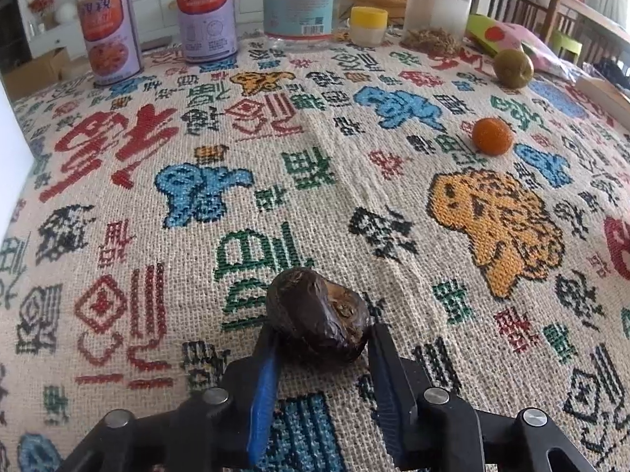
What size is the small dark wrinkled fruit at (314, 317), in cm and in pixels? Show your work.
True size ≈ 3.6 cm
Opposite edges: (266, 304), (366, 331)
Size in the image = √((366 − 266)² + (331 − 304)²) = 104 px
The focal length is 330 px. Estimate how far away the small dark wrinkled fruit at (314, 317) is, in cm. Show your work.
Distance from the camera = focal length × true size ÷ size in the image = 330 × 3.6 ÷ 104 = 11.4 cm
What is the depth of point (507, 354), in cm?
12.6
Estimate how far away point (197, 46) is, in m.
0.289
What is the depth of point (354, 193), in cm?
18.0
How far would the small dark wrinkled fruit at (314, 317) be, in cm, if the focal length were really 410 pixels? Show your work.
Distance from the camera = focal length × true size ÷ size in the image = 410 × 3.6 ÷ 104 = 14.2 cm
